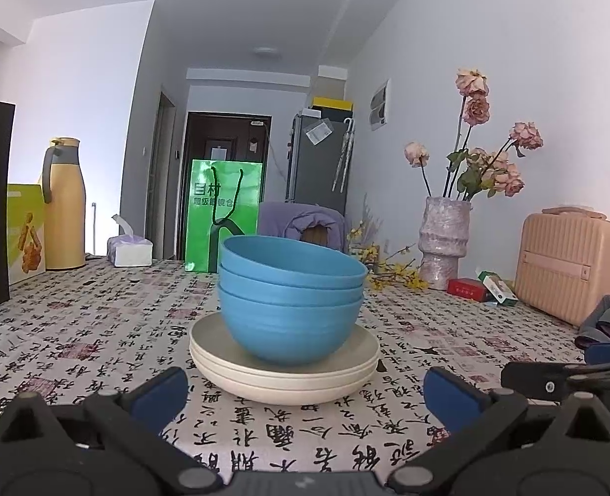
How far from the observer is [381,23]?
2817 mm

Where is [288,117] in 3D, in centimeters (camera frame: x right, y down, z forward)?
(-23.8, -193.3, 525.5)

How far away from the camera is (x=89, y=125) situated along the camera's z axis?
9.118 feet

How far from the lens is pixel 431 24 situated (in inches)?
72.38

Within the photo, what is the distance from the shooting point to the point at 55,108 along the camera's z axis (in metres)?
2.694

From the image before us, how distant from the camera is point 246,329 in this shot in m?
0.331

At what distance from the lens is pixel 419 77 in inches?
80.52

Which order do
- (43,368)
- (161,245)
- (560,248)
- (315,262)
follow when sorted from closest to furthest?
(43,368)
(315,262)
(560,248)
(161,245)

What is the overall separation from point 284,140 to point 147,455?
18.020 feet

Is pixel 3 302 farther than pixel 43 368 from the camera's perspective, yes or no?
Yes

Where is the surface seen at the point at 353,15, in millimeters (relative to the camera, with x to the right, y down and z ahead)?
(425, -2084, 2810)

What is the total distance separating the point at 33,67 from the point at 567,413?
4.159 metres

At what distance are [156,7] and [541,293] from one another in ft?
12.267

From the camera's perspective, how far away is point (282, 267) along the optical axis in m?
0.450

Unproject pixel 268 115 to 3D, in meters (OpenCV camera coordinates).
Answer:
(-0.541, -1.965, 5.215)

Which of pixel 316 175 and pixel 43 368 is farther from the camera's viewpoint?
pixel 316 175

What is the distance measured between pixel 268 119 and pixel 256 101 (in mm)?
335

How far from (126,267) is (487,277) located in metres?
0.919

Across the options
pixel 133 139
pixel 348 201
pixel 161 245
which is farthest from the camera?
pixel 161 245

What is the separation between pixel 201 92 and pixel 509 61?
480.4 centimetres

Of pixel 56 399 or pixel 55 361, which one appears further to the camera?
pixel 55 361

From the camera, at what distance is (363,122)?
3249 mm

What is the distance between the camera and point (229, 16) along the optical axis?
314.3 cm
